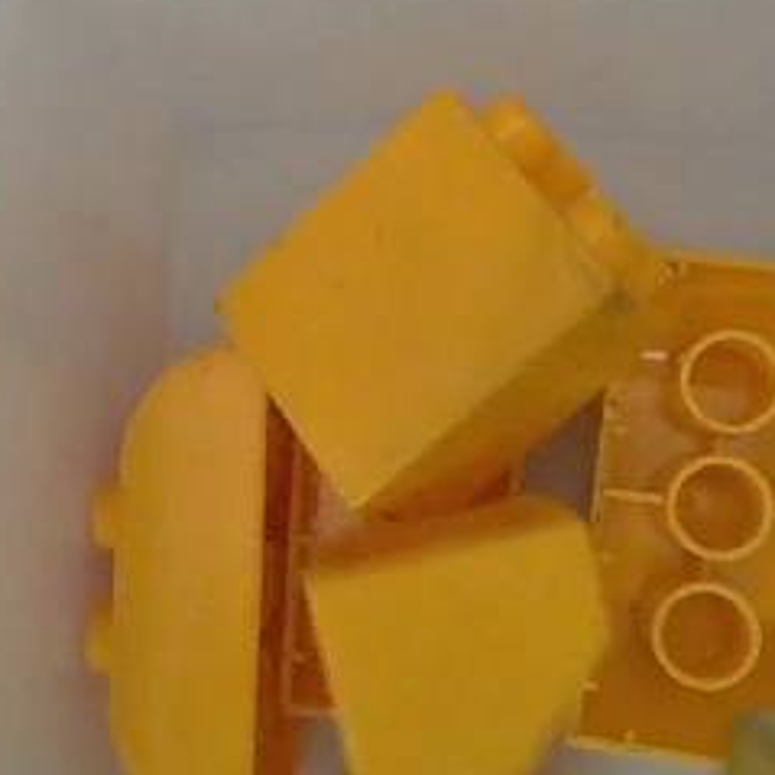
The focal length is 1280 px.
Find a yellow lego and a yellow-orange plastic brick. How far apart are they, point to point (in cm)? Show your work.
Yellow lego: at (458, 296), depth ≈ 13.7 cm
Yellow-orange plastic brick: at (465, 620), depth ≈ 13.8 cm
Difference in the image plane ≈ 3.5 cm
Depth difference = 13.8 - 13.7 = 0.1 cm
Total distance = sqrt(difference in the image plane^2 + depth difference^2) = sqrt(3.5^2 + 0.1^2) = 3.5 cm
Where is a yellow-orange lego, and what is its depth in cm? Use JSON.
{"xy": [192, 517], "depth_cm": 15.7}
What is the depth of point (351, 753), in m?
0.141
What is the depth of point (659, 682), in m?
0.158
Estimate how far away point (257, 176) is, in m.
0.195
